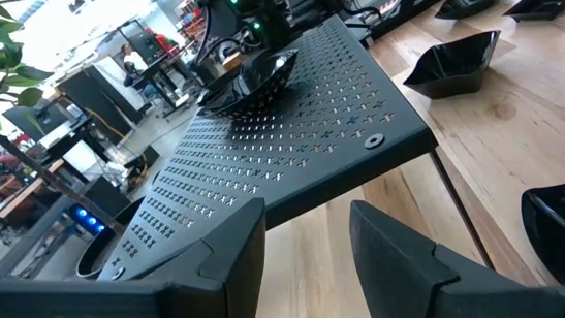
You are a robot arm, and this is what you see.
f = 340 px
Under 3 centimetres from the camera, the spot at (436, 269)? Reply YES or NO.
NO
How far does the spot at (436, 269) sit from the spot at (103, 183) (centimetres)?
About 420.7 centimetres apart.
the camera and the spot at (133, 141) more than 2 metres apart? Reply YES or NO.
YES
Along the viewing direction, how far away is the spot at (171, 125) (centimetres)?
Close to 566.9 centimetres.
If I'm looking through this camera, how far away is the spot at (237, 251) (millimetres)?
69 millimetres.
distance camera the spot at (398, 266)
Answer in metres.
The spot at (398, 266) sits about 0.073 metres away.
